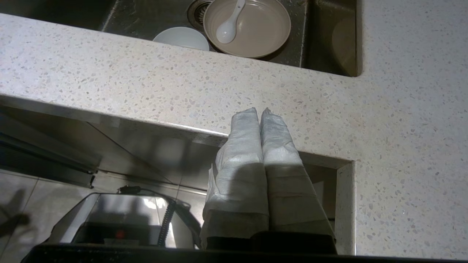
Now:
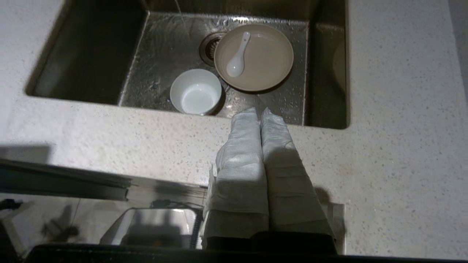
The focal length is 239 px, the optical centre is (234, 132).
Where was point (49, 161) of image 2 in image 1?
out of view
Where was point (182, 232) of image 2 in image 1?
[152, 222]
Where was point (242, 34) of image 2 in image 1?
[236, 0]
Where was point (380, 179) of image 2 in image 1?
[398, 135]
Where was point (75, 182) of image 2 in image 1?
[29, 156]
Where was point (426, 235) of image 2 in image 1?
[452, 202]
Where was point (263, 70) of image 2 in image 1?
[256, 38]
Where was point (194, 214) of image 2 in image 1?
[166, 203]
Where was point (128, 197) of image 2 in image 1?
[93, 184]
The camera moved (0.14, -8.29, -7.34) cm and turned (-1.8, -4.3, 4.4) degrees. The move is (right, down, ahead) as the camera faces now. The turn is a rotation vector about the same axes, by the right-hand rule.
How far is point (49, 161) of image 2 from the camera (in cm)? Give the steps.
Same point in image 1: out of view, so can't triangulate
Depth: about 35.1 cm
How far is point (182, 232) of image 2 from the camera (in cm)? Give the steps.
Same point in image 1: (152, 222)
Lens distortion: small
Without the rotation = (152, 222) rotated by (1.8, 4.3, -4.4) degrees = (179, 217)
Disparity in y = 217 - 232 = -15 px
Pixels from centre = 217 - 132 = 85 px
Depth = (focal length * move down - pixels from centre * move ahead) / disparity = (239 * (-8.29) - 85 * (-7.34)) / (-15) = (-1981.31 - (-623.9)) / (-15) = -1357.41 / (-15) = 90.5 cm
